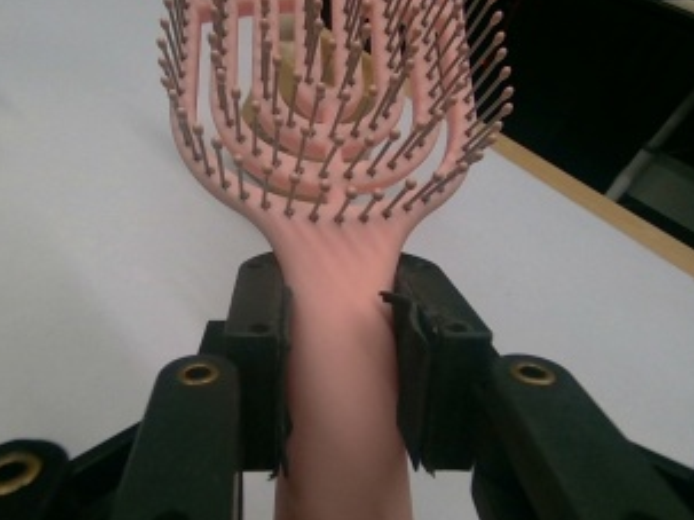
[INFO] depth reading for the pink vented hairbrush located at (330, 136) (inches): 3.8
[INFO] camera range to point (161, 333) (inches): 7.9
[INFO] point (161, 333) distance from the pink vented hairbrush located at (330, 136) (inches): 5.5
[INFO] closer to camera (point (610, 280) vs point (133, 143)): point (133, 143)
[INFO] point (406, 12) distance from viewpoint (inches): 4.2
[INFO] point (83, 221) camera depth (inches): 9.2
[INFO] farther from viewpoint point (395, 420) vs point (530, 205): point (530, 205)
